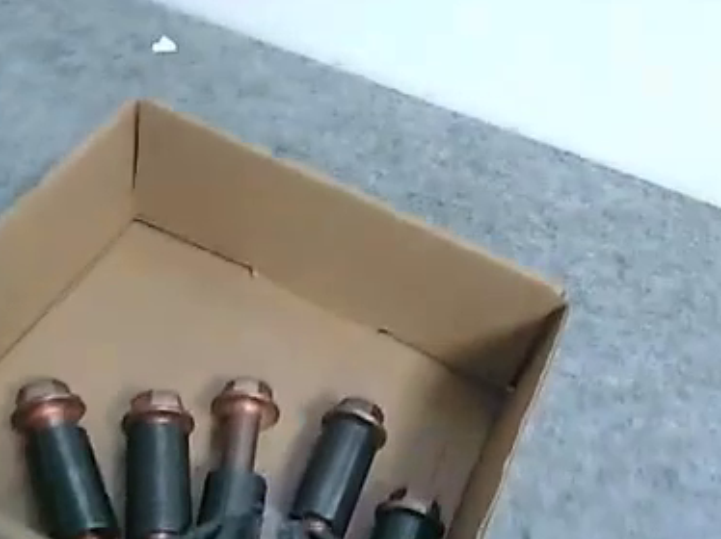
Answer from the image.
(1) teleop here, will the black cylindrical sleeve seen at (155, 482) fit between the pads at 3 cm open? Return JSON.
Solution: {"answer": true}
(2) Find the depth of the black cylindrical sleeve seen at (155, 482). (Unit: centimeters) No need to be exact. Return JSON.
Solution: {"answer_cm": 24}
